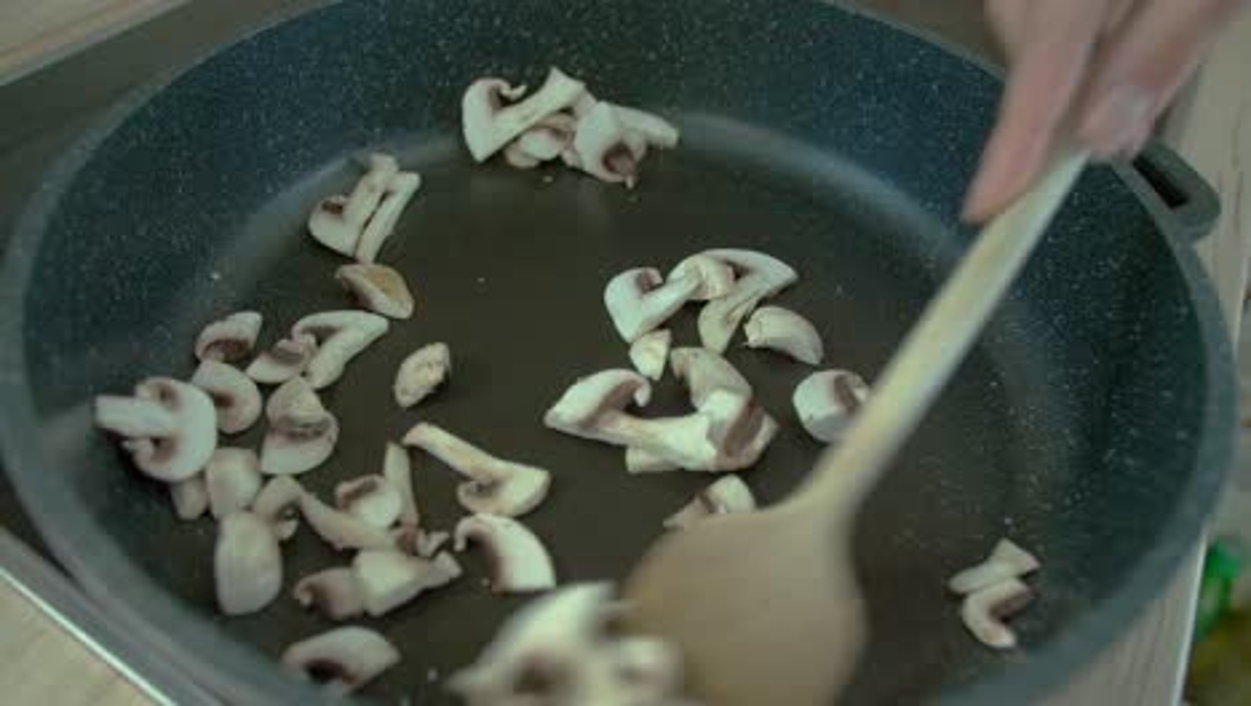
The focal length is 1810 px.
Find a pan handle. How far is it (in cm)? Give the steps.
Position in the image: (1180, 191)
Endpoints: (1145, 148), (1209, 231)
Apparent size = sqrt((1209 - 1145)^2 + (231 - 148)^2) = 105 px
True size ≈ 2.8 cm
Distance = focal length * true size / apparent size = 1810 * 2.8 / 105 = 48.3 cm
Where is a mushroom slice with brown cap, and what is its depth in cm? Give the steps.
Position in the image: (485, 474)
Endpoints: (407, 434), (541, 501)
Apparent size = sqrt((541 - 407)^2 + (501 - 434)^2) = 150 px
True size ≈ 3.7 cm
Distance = focal length * true size / apparent size = 1810 * 3.7 / 150 = 44.6 cm
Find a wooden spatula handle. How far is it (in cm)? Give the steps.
Position in the image: (936, 343)
Endpoints: (824, 504), (1073, 153)
Apparent size = sqrt((1073 - 824)^2 + (504 - 153)^2) = 430 px
True size ≈ 9.3 cm
Distance = focal length * true size / apparent size = 1810 * 9.3 / 430 = 39.1 cm
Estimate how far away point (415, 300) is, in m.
0.500
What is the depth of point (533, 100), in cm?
54.7
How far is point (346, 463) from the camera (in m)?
0.455
